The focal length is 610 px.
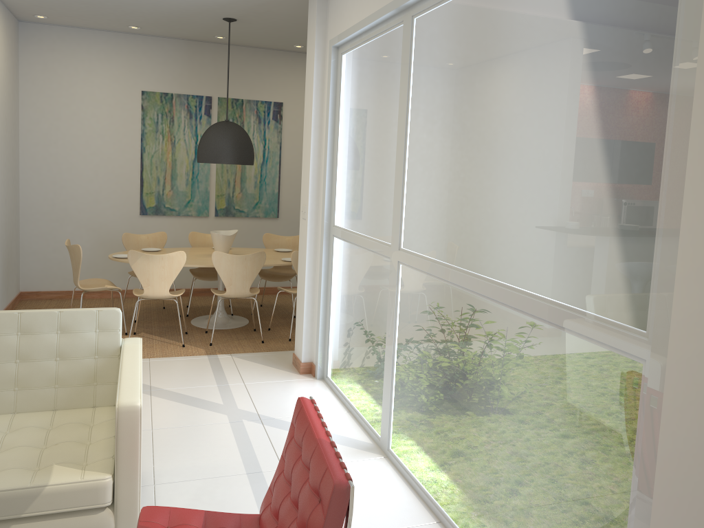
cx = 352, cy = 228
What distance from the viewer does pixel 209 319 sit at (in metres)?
6.13

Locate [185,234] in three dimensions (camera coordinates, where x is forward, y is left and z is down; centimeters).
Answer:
(769, 211, 8)

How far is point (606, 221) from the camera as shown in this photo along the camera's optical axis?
1.99 meters

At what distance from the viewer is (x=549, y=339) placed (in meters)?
2.26

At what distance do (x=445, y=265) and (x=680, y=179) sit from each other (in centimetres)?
149

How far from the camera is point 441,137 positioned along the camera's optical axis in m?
3.09

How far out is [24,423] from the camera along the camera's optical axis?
114 inches

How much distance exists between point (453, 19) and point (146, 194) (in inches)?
214

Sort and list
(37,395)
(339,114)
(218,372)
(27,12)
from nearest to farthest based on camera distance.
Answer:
(37,395) < (339,114) < (218,372) < (27,12)

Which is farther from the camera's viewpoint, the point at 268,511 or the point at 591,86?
the point at 268,511

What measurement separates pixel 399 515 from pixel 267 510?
1.01 m

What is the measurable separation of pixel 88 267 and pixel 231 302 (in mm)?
1759

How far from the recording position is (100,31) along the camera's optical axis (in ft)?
23.4

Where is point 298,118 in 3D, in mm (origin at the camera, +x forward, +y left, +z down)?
(7989, 708, -1437)

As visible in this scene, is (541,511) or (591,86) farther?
(541,511)

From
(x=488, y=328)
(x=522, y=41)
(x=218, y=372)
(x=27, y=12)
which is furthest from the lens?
(x=27, y=12)

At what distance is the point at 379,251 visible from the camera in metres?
3.84

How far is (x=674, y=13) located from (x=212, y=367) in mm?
4356

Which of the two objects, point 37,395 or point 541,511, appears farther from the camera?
point 37,395

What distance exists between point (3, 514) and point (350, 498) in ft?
4.84

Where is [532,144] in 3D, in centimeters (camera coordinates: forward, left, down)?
(237, -70, -33)

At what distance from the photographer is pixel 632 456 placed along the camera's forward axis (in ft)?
6.15

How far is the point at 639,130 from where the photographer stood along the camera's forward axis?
6.13 ft
